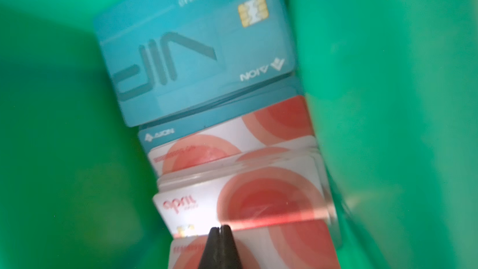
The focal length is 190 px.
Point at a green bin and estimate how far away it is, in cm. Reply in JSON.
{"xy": [67, 233], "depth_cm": 7.3}
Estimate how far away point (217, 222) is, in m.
0.10
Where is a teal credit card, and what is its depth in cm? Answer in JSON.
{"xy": [195, 40], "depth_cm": 8.5}
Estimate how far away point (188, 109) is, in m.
0.10
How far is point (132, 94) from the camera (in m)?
0.10
